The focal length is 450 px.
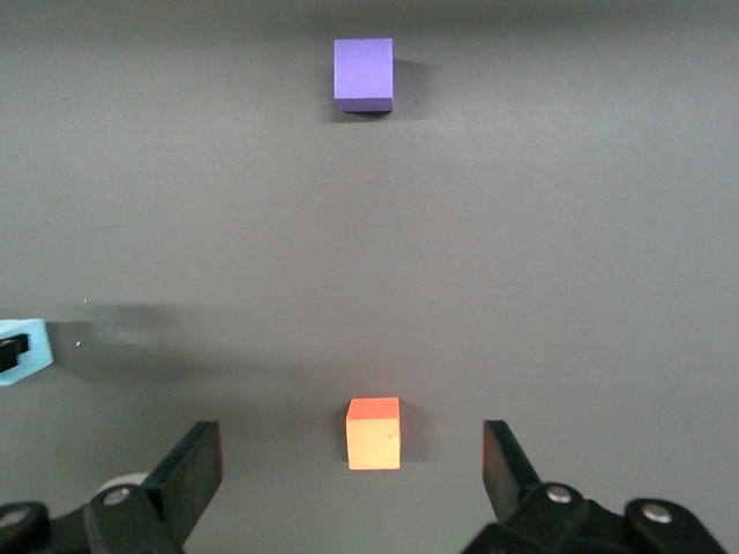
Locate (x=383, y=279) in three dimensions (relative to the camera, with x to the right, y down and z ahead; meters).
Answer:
(0.014, 0.001, 0.550)

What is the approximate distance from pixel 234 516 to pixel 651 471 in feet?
1.801

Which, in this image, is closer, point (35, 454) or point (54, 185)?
point (54, 185)

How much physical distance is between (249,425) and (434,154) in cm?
41.8

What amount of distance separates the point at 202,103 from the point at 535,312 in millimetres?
477

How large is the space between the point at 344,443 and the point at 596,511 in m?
0.508

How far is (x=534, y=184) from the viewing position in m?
0.524

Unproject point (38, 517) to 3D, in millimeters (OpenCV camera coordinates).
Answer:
(-76, 54, 101)

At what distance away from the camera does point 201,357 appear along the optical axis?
1.901ft

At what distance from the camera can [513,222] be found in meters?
0.531

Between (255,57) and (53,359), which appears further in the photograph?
(53,359)

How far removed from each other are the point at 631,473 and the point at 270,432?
0.464 m

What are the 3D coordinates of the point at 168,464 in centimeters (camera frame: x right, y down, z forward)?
(-5.7, 5.2, 12.5)

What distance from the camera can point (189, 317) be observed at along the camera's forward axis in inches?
22.58

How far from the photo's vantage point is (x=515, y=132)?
0.518 m

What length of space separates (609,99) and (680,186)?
131 mm

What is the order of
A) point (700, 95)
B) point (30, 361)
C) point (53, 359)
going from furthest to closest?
point (53, 359)
point (30, 361)
point (700, 95)

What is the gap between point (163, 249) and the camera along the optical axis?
0.564 meters

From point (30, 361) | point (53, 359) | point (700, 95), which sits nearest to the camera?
point (700, 95)

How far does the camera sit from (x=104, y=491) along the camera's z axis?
11.1 centimetres

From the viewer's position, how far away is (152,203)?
0.558 m

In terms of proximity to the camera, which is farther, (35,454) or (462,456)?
(35,454)

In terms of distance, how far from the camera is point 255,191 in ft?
1.795
